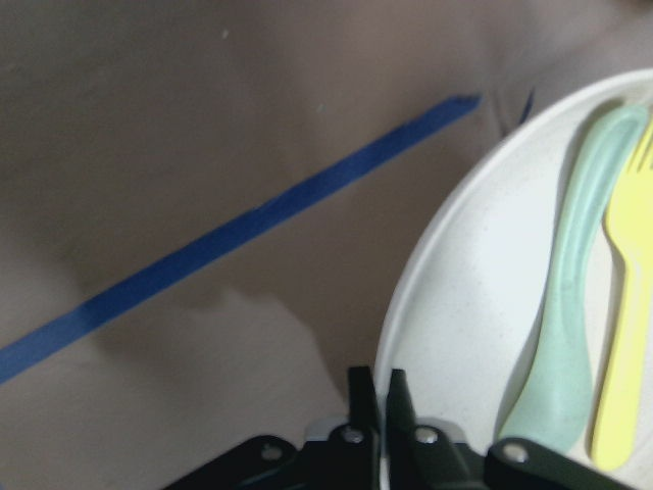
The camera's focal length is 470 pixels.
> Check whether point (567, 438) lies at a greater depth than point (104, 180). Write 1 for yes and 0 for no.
1
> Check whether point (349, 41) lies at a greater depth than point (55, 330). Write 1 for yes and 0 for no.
1
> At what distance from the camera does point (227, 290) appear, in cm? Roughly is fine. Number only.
18
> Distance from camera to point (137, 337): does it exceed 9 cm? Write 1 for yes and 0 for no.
1
